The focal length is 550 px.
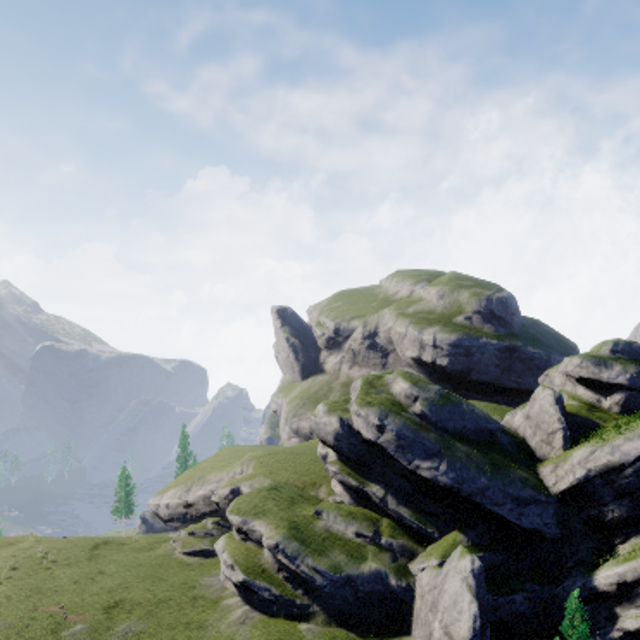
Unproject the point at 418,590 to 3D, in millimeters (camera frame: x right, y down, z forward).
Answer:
(5901, 16436, 32646)

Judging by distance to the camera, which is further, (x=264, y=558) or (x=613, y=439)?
(x=264, y=558)

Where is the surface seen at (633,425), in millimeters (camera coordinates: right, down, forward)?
(17489, 6026, 30974)

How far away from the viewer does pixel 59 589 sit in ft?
123

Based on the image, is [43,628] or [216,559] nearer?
[43,628]

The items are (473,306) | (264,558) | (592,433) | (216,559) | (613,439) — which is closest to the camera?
(613,439)

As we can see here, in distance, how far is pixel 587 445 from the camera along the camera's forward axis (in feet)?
107

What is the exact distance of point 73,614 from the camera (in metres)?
34.0

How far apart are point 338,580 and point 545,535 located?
1276 centimetres

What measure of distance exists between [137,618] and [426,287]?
5173cm

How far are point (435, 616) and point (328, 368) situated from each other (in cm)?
4563

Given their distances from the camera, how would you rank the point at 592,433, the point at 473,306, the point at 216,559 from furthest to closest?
the point at 473,306, the point at 216,559, the point at 592,433

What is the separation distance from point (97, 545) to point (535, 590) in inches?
1399

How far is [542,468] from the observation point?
35084 mm

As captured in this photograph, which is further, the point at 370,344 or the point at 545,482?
the point at 370,344

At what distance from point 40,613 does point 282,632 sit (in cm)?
1572

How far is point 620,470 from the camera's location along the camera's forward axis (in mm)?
30360

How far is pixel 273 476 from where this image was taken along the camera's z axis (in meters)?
48.3

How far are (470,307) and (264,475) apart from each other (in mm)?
31488

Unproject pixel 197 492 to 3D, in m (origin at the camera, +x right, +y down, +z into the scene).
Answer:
(-12.27, 17.51, 54.22)

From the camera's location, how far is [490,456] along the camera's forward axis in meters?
35.5

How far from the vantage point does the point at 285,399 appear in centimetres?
7406

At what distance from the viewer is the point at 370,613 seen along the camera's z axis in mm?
33497
